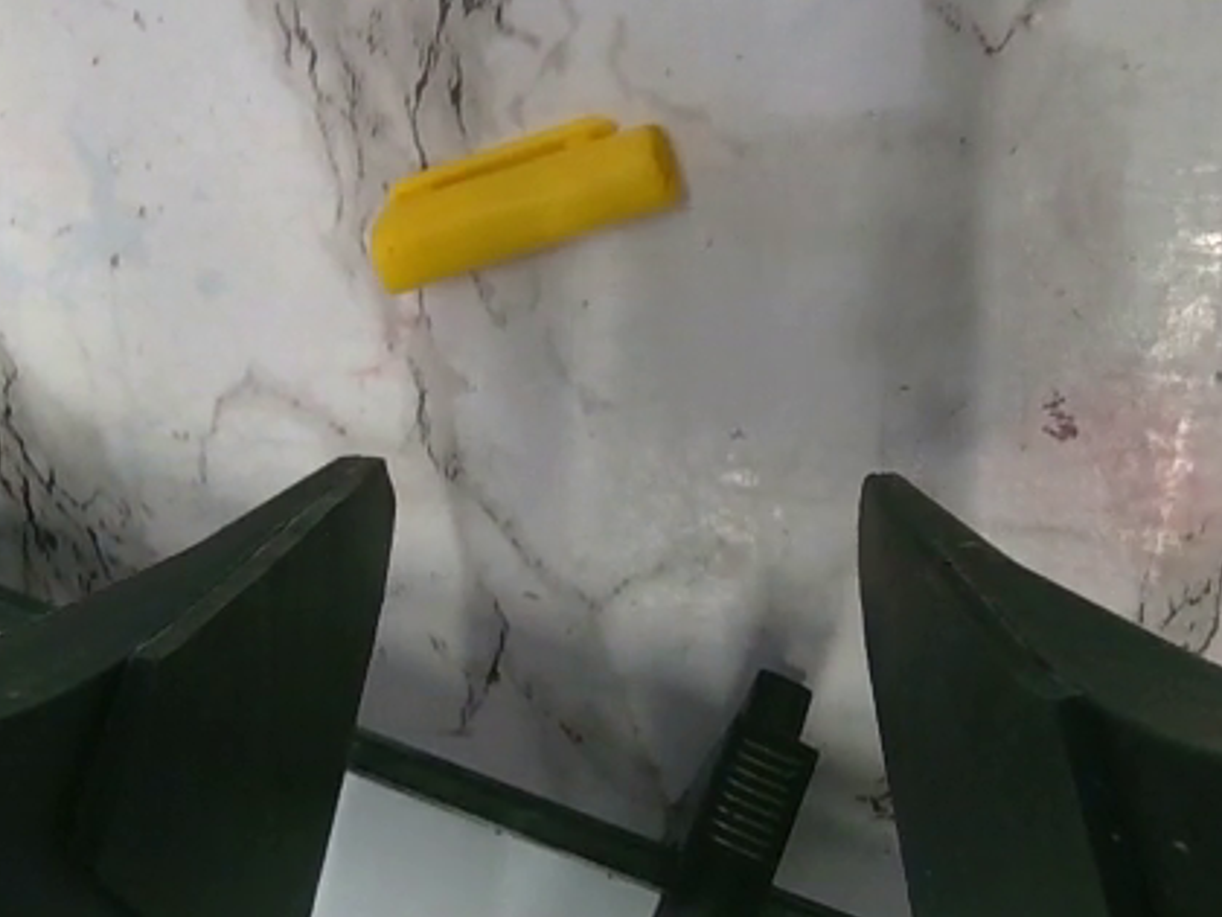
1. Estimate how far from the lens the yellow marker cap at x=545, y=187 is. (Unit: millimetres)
148 millimetres.
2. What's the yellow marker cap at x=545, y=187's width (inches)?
0.6 inches.
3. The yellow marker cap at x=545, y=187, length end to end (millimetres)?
43 millimetres.
